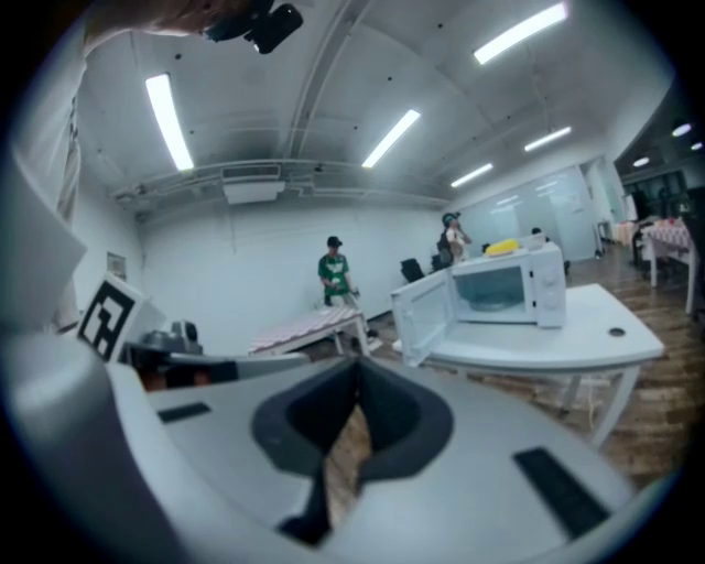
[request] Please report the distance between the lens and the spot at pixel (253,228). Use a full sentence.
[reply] The distance from the camera to the spot at pixel (253,228) comes out to 9.1 feet.
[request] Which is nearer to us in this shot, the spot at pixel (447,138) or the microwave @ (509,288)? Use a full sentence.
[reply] Between the spot at pixel (447,138) and the microwave @ (509,288), the lens is nearest to the microwave @ (509,288).
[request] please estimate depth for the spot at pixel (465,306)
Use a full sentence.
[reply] Relative to the camera, the spot at pixel (465,306) sits at a depth of 2.3 feet.
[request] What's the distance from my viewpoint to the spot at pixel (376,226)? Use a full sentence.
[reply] The spot at pixel (376,226) lies at roughly 13.4 feet from the camera.
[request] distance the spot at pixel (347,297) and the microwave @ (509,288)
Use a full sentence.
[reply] The spot at pixel (347,297) and the microwave @ (509,288) sit about 7.3 feet from each other.
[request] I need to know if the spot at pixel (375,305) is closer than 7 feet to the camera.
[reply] no
